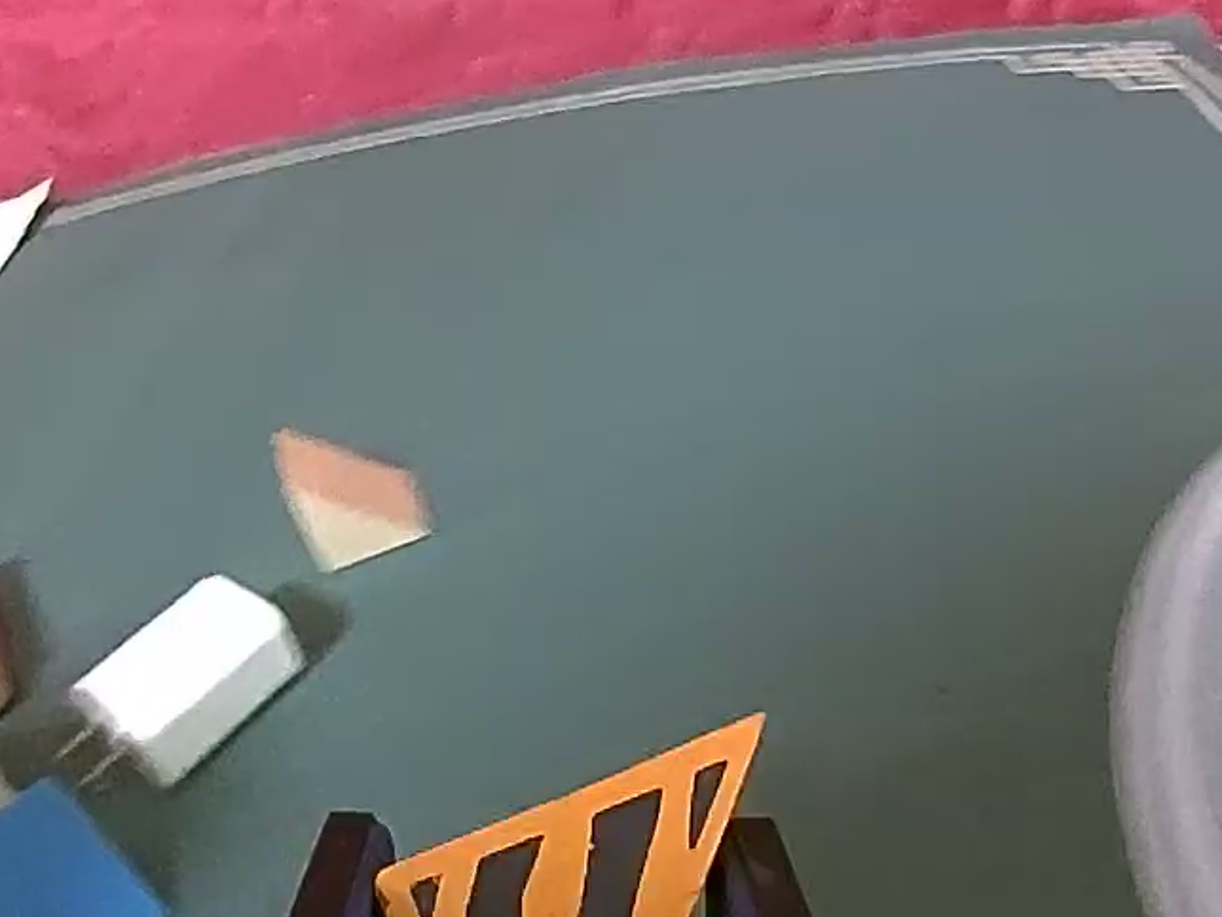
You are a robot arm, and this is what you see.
**Scanning the photo from its right edge to its left, does the centre come before or after the white charger?**
before

**Swinging the camera left or right would put the white charger farther from the centre of view. Which is it?**
right

